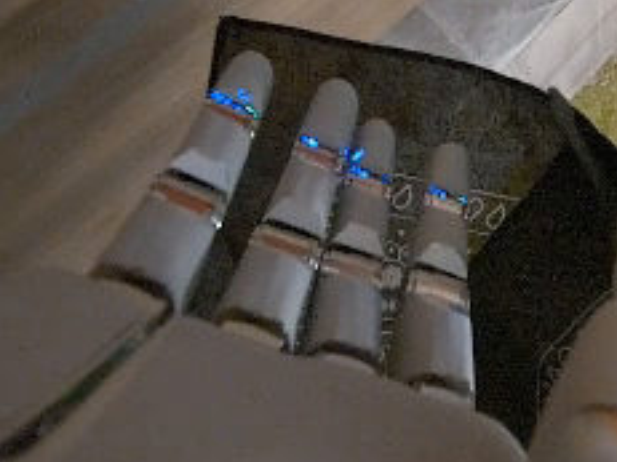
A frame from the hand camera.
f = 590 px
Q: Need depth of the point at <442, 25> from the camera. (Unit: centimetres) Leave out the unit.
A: 50.5
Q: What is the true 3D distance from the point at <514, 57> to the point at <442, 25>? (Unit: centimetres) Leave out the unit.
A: 6.9
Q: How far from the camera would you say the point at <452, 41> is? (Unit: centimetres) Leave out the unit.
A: 50.3
